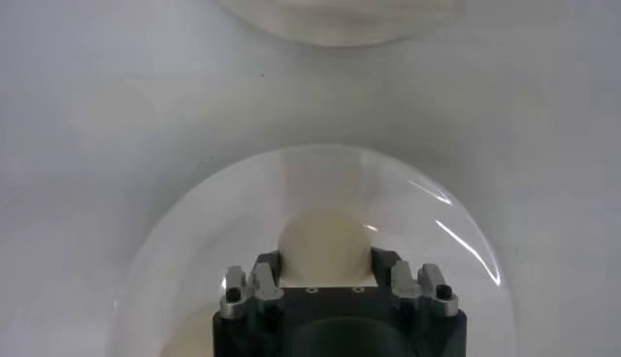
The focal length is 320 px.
Checking: how far is the spot at pixel column 510, row 85 from my camera right now?
28.3 cm
How far does the spot at pixel column 452, row 90 lie from the point of view of this shot?
27.9 cm
Compare the depth of the spot at pixel column 332, row 271 and the spot at pixel column 226, row 236; which is closer to the camera?
the spot at pixel column 332, row 271
I'd like the distance from the camera to the spot at pixel column 423, row 202.
25.4 cm
From the camera, how far is the spot at pixel column 343, row 137?
27.0 cm
For this image, is the spot at pixel column 320, row 177 less than 50 cm away from the camera?
yes
